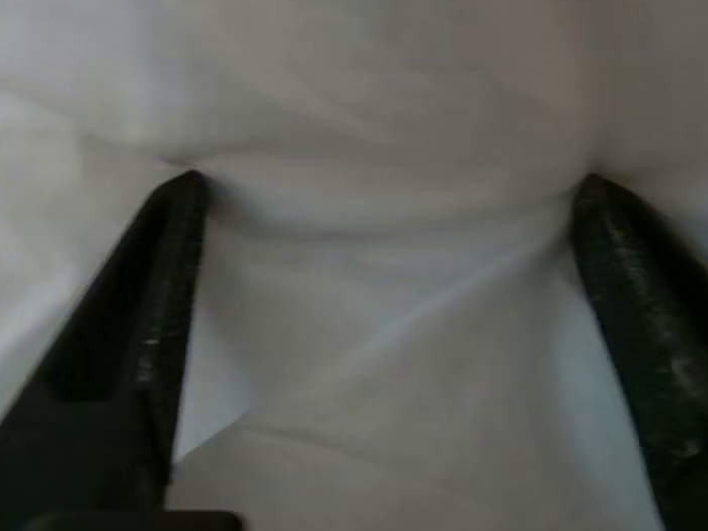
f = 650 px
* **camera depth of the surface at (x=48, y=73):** 12.1 cm
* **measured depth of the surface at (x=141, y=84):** 11.6 cm
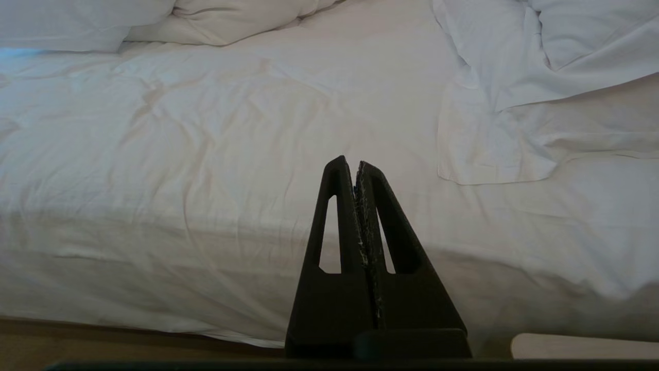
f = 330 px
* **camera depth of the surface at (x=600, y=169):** 35.1 cm
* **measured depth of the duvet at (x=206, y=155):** 41.6 cm
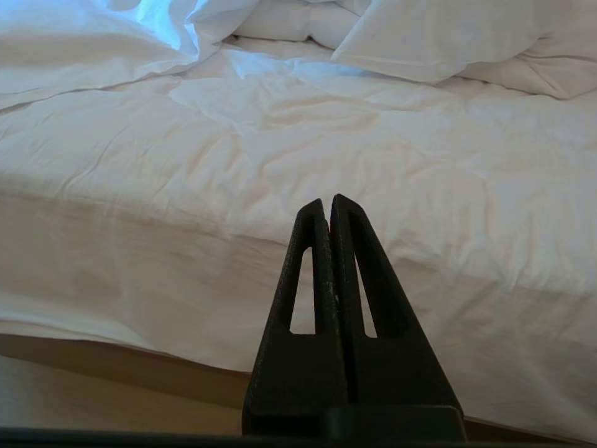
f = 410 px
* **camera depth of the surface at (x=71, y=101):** 51.3 cm
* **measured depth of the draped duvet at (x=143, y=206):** 43.5 cm
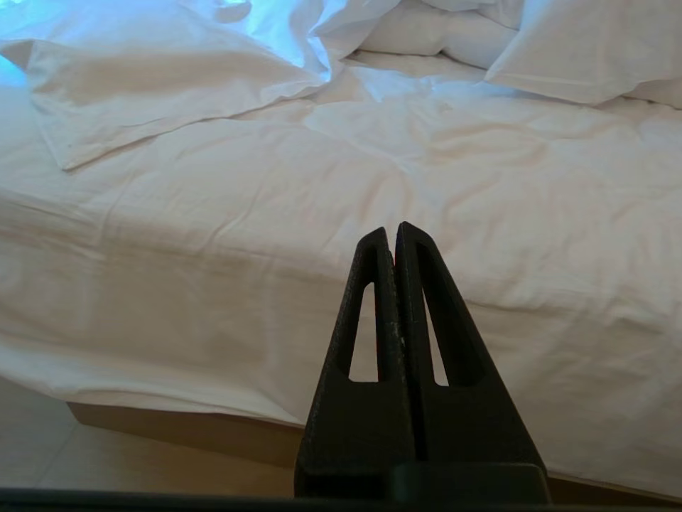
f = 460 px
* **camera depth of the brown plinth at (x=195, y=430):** 77.9 cm
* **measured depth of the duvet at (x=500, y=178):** 48.6 cm
